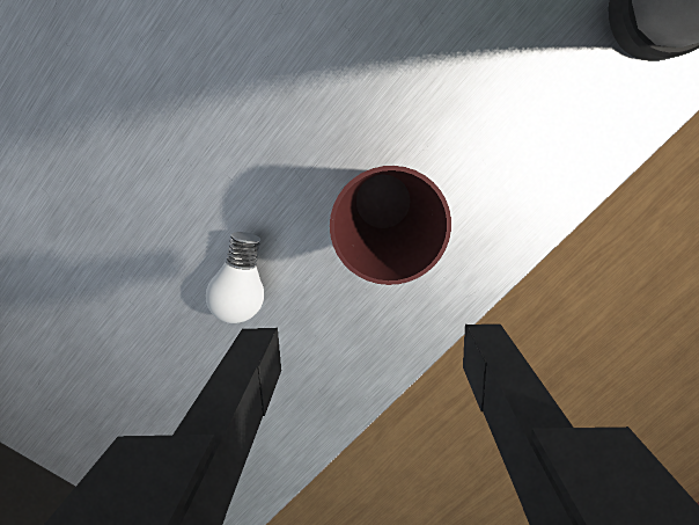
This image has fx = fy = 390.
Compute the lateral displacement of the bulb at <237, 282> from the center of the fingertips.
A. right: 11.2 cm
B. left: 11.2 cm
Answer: B
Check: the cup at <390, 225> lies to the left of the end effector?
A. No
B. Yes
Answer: A
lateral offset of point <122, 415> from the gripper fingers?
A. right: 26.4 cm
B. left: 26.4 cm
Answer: B
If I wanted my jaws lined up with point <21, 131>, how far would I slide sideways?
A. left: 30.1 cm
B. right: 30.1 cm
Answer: A
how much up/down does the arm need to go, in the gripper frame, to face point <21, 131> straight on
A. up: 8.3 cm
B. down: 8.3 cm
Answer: A
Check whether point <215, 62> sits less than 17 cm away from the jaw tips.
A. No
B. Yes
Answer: A
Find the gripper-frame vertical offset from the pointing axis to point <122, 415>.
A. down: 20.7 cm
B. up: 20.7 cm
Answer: A
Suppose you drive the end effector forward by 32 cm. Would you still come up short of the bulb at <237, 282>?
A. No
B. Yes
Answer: A
